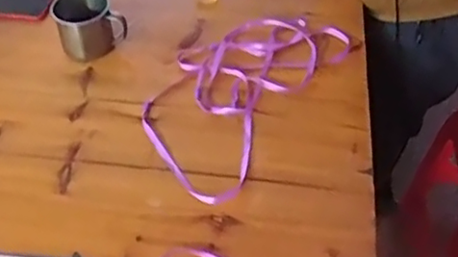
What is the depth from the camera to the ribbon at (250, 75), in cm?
92.1
